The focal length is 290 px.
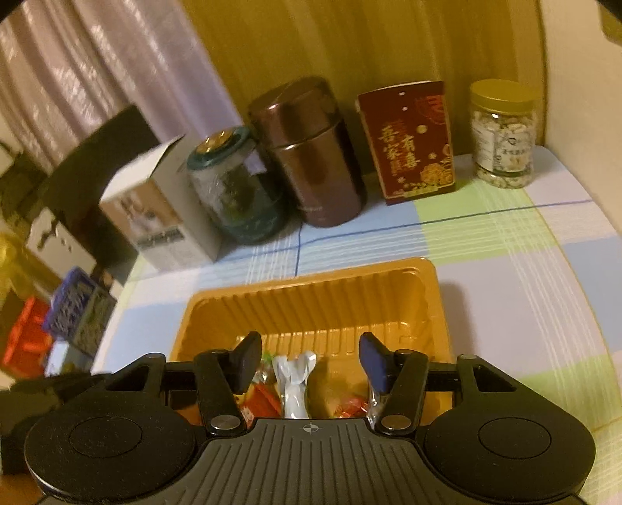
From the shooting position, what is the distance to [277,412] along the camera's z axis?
260 millimetres

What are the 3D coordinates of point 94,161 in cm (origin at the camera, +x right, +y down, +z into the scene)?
(-52.1, -25.8, 51.5)

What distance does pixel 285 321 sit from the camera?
0.315 metres

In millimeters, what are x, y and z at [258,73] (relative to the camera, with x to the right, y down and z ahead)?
(-76, -276, 336)

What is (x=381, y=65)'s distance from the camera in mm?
320

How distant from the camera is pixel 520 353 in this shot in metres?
0.215

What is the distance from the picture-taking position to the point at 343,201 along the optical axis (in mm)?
388

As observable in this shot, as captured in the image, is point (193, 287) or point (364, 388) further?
point (193, 287)

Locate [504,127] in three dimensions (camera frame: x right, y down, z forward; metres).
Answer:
(0.244, -0.180, 0.277)

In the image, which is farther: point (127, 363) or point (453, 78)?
point (127, 363)

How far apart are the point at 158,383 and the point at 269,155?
1.142 feet

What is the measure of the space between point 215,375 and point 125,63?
1.543 m

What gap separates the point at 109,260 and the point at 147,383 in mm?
940

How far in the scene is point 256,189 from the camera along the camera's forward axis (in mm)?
380

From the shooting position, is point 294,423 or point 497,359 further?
point 497,359

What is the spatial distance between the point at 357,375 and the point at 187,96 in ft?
4.406

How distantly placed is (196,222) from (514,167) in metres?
0.471

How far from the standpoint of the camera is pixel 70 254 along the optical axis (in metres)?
1.007

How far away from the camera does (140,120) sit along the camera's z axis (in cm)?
67.5

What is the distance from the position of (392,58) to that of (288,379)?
0.418m

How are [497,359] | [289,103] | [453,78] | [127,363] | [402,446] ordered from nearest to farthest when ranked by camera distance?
[402,446] < [497,359] < [289,103] < [453,78] < [127,363]

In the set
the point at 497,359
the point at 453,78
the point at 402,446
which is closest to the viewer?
the point at 402,446

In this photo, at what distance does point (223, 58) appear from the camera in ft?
1.032
